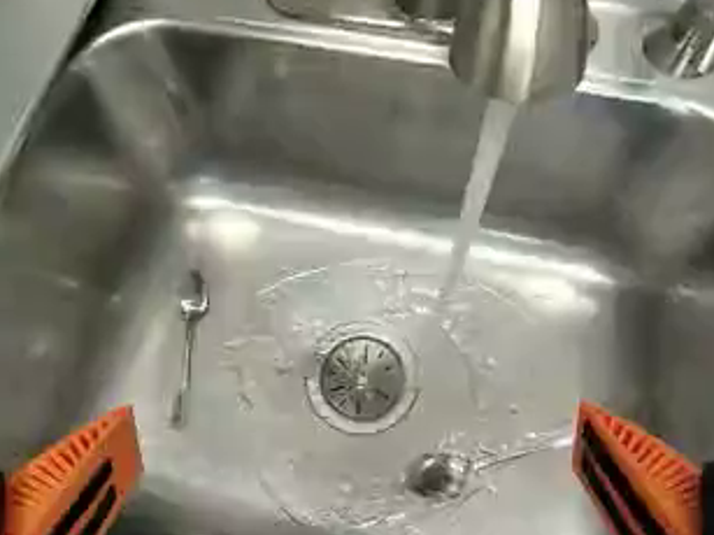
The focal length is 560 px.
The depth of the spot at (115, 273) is 0.53 metres.
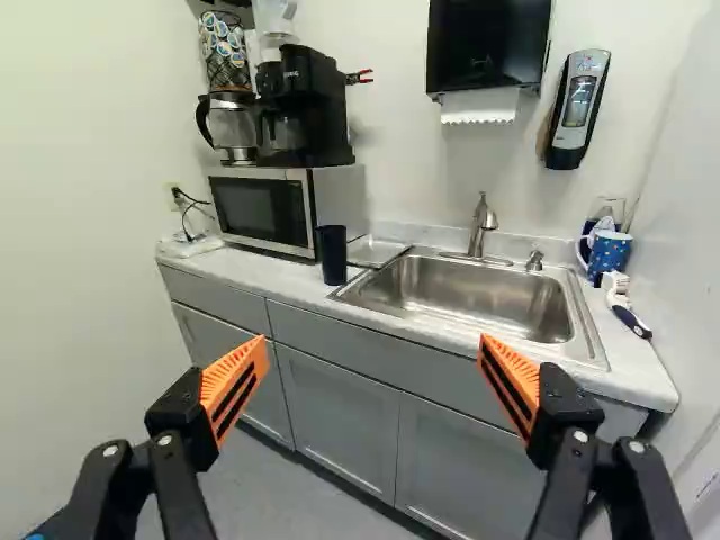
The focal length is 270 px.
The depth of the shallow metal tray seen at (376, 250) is 1.00 metres.
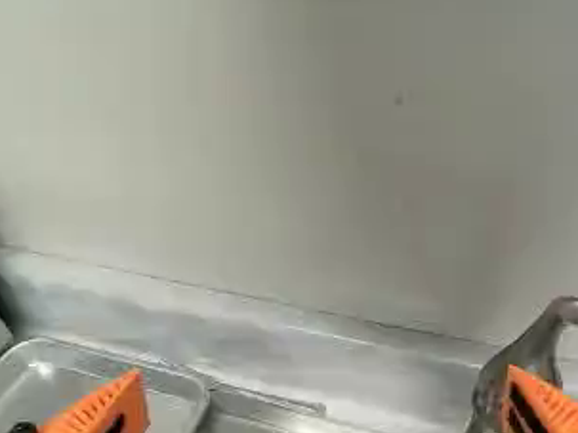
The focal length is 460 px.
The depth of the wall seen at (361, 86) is 0.29 metres.
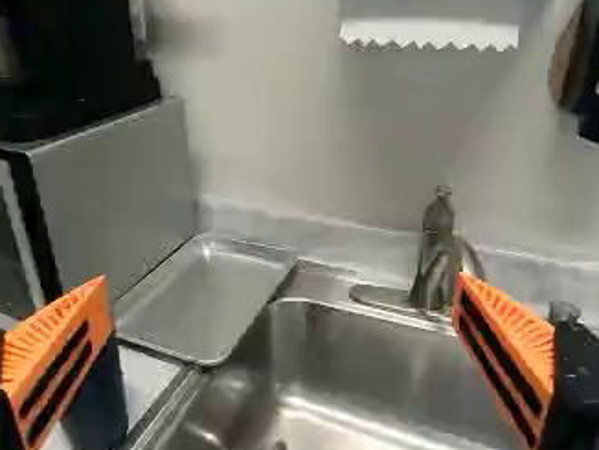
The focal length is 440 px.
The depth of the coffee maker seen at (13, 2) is 0.50 metres.
